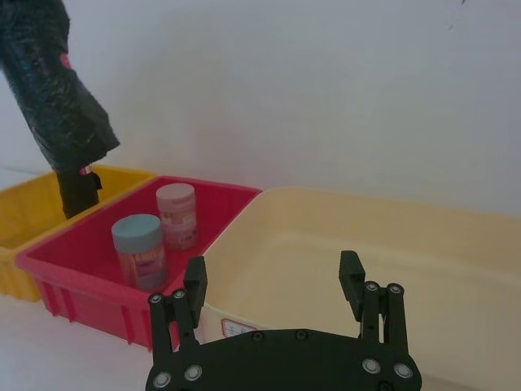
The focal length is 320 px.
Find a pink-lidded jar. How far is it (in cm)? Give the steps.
Position in the image: (176, 197)
Endpoints: (174, 184), (181, 249)
Apparent size = sqrt((181 - 174)^2 + (249 - 184)^2) = 65 px
Real size: about 8.6 cm
Distance from the camera = focal length * real size / apparent size = 320 * 8.6 / 65 = 42.3 cm
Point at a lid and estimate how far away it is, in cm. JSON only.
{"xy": [136, 234], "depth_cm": 31.9}
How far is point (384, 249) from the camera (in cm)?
41.9
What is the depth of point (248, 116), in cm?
49.0
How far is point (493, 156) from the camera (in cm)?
40.1
